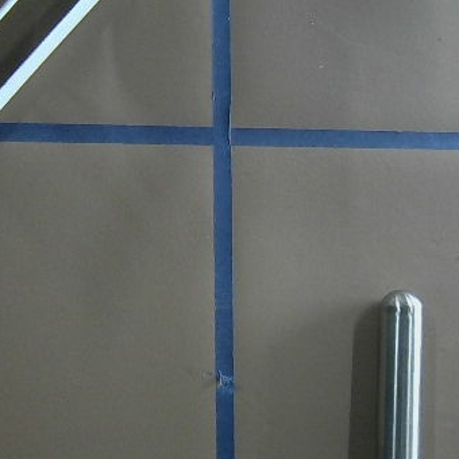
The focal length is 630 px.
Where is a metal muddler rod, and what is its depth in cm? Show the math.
Pixel: (401, 307)
Edges: (379, 443), (417, 444)
Size in the image = sqrt((417 - 379)^2 + (444 - 443)^2) = 38 px
Actual size ≈ 2.1 cm
Distance = focal length * actual size / size in the image = 630 * 2.1 / 38 = 34.8 cm
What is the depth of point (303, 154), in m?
0.347
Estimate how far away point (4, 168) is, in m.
0.325
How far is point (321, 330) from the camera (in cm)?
35.1
